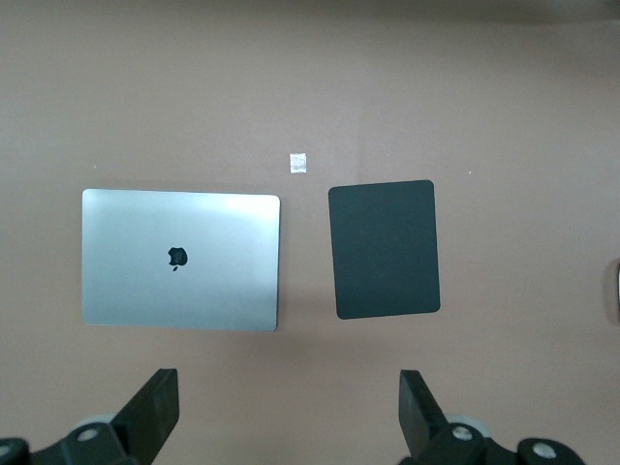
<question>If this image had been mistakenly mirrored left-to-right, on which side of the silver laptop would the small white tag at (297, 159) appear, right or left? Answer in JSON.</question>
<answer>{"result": "left"}</answer>
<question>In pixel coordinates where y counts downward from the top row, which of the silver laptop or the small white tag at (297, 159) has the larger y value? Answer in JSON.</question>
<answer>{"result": "the silver laptop"}</answer>
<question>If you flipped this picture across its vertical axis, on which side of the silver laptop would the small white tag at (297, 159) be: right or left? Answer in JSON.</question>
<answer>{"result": "left"}</answer>
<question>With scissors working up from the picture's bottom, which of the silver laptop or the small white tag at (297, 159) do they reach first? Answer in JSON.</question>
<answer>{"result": "the silver laptop"}</answer>
